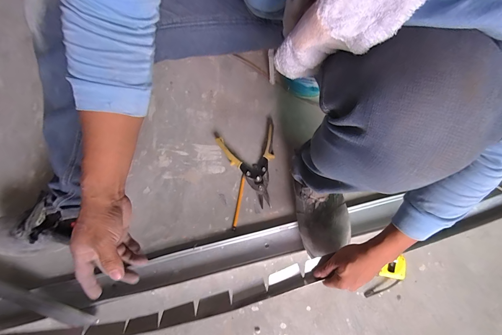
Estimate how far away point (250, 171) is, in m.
0.69
